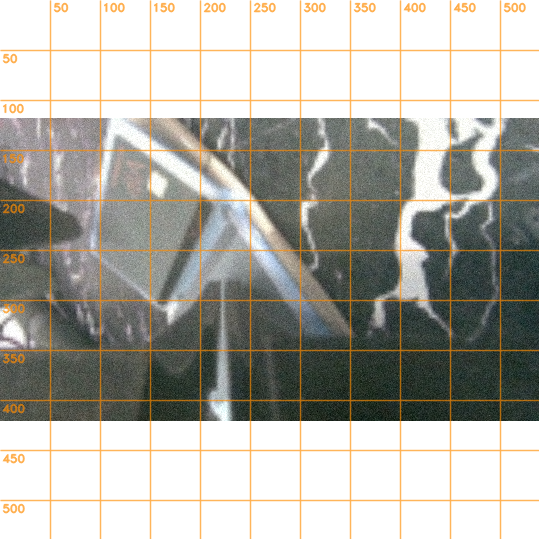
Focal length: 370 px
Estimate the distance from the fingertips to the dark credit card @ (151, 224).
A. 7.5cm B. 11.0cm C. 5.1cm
C.
